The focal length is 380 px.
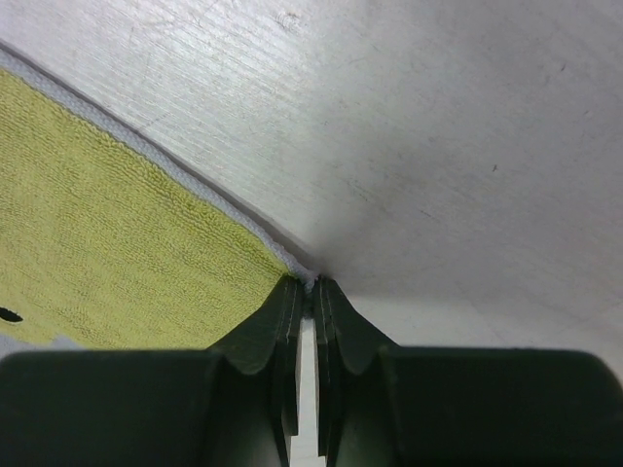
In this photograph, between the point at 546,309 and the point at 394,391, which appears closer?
the point at 394,391

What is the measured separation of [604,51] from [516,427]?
9.1cm

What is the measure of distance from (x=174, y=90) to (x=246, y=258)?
0.203ft

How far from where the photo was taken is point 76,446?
0.093ft

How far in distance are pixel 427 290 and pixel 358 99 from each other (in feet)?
0.249

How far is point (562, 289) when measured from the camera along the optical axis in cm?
12.9

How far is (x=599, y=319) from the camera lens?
136mm

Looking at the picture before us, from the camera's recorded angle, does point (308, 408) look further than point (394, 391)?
Yes

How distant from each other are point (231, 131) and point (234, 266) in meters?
0.053

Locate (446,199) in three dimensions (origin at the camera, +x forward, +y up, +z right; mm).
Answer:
(114, 10, 41)

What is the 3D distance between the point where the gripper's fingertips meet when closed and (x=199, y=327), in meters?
0.056

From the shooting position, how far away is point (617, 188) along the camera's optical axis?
10.3 centimetres

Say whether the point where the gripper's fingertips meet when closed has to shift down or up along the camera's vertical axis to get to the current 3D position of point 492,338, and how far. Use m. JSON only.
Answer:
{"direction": "down", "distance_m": 0.024}

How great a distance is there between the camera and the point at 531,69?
87mm

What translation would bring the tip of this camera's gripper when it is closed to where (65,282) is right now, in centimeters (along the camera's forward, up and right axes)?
(1.7, -0.3, -10.4)

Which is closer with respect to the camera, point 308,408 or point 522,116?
point 522,116

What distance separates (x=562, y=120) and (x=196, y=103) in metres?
0.095

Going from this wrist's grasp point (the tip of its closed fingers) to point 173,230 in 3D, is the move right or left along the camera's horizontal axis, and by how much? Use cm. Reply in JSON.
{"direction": "left", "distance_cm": 4.6}

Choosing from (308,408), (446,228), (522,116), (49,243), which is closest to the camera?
(522,116)

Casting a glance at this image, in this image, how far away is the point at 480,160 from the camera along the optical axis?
104mm

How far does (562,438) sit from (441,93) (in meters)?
0.084

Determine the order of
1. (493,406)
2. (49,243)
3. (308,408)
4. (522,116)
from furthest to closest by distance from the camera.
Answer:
(308,408) → (49,243) → (522,116) → (493,406)

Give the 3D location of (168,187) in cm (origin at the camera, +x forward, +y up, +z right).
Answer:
(12.5, 1.5, -4.6)

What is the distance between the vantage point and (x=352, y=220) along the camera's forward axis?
125mm

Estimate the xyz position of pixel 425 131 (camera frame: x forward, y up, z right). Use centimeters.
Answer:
(10.1, 2.7, 3.1)

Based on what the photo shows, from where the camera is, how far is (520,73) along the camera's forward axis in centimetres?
8.8

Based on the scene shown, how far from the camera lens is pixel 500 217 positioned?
0.115 meters
